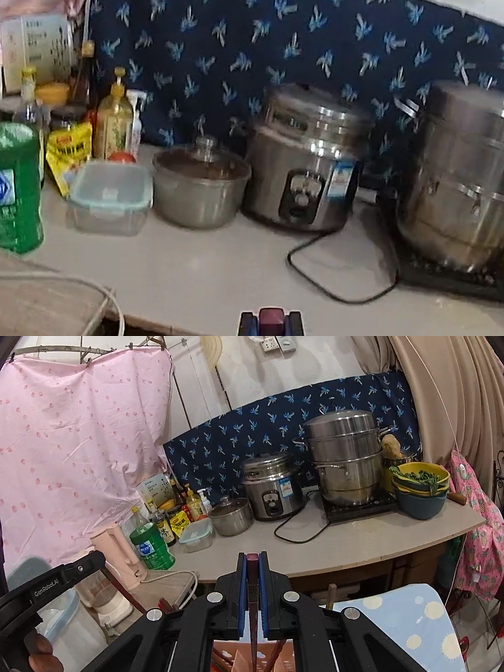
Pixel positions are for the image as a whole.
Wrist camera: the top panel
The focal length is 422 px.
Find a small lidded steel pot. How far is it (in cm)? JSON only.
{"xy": [202, 181], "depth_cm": 72.8}
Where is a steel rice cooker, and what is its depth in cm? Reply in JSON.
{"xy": [303, 168], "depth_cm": 75.9}
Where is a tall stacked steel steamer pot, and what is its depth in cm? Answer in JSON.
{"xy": [477, 174], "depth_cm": 65.2}
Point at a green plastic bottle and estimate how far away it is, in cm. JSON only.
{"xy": [6, 188], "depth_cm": 51.5}
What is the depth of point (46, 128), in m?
0.753
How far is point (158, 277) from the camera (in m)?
0.624
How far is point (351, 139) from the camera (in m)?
0.771
